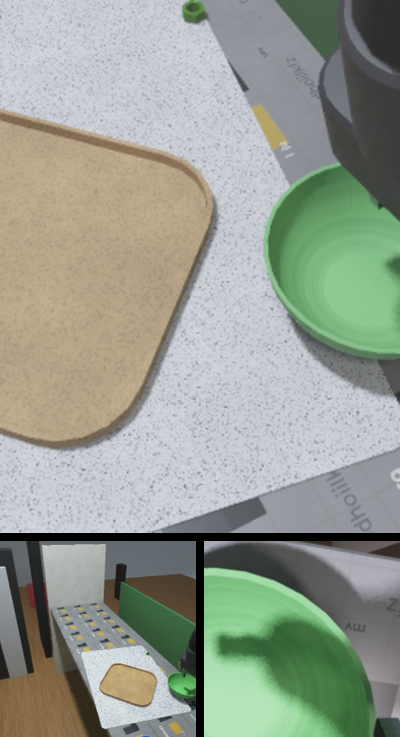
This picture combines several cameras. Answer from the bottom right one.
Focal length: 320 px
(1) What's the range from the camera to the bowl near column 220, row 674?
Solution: Roughly 19.6 cm.
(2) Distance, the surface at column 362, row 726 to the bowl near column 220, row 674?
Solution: Around 8.9 cm.
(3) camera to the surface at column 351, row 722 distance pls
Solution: About 17.1 cm from the camera.
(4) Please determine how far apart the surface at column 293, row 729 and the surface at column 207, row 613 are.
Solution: I'd say 8.8 cm.
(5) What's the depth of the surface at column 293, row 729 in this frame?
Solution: 20.1 cm or so.
